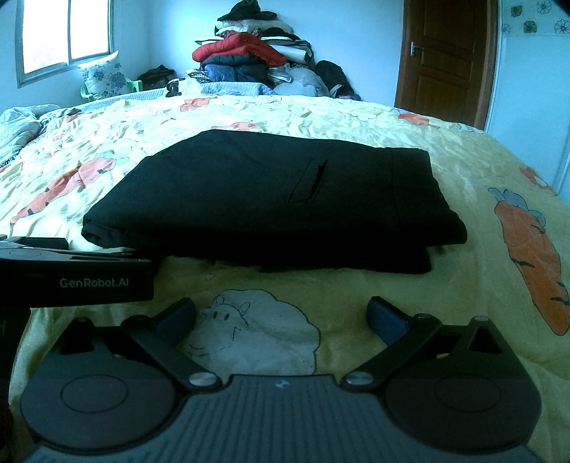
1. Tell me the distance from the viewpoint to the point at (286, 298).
approximately 15.1 cm
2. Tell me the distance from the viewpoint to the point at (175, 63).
approximately 228.6 cm
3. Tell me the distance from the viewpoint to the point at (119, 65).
approximately 172.5 cm
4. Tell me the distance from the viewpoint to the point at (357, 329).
approximately 13.4 cm
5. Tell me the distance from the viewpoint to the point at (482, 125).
approximately 113.8 cm
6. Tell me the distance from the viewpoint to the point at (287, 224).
approximately 15.1 cm
